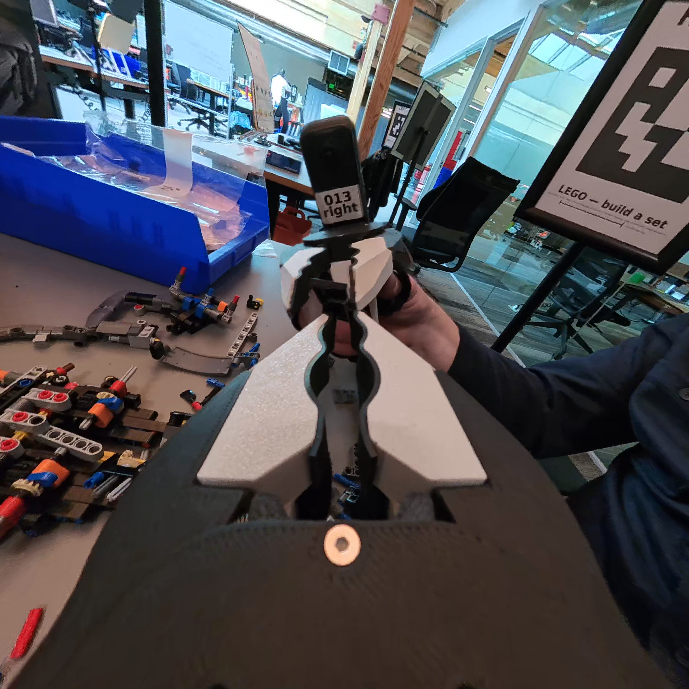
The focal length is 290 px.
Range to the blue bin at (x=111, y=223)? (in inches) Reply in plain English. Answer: Roughly 11.9 inches.
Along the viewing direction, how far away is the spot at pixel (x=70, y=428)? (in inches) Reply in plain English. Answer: Looks like 7.2 inches.
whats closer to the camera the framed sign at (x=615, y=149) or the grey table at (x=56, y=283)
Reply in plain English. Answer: That's the grey table.
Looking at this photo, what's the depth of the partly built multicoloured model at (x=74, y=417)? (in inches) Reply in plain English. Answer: Close to 7.0 inches.
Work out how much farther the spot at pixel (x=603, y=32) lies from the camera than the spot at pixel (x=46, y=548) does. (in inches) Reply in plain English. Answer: It's 104.8 inches farther away.
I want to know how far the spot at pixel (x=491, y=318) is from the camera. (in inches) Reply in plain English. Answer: Roughly 104.1 inches.
